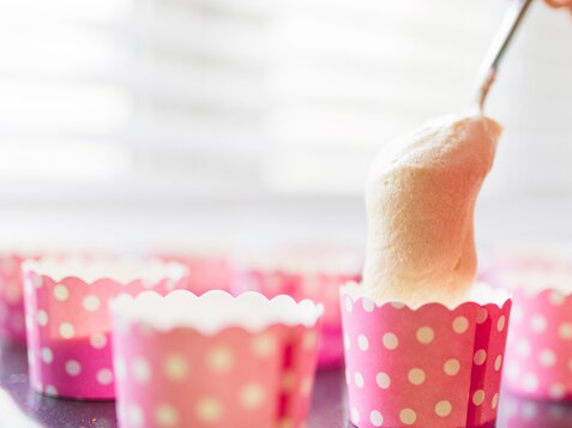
0.57 m: is the pale batter on spoon farther than that from the camera? Return a boolean. -> False
Please estimate how far the scalloped white rim of liner near (x=215, y=309) lies from the paper baking cup near (x=212, y=386). Tell me briefly. -> Estimated: 0.062 m.
does the scalloped white rim of liner near (x=215, y=309) exceed 0.3 m in distance from the camera
Return a boolean. -> True
